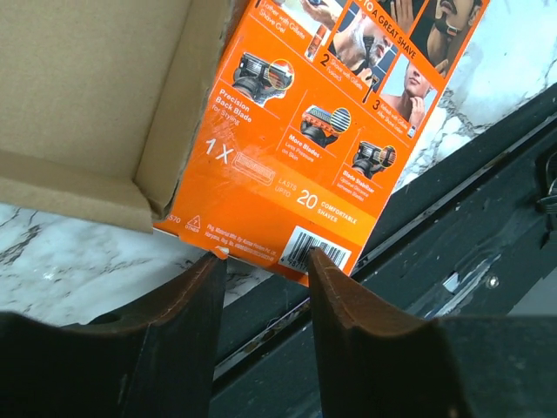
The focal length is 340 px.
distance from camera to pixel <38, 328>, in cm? 4.0
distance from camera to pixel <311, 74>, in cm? 13.0
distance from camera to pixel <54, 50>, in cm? 11.5
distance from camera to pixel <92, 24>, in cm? 11.9
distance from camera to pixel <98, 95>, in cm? 12.3
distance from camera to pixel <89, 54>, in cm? 12.0
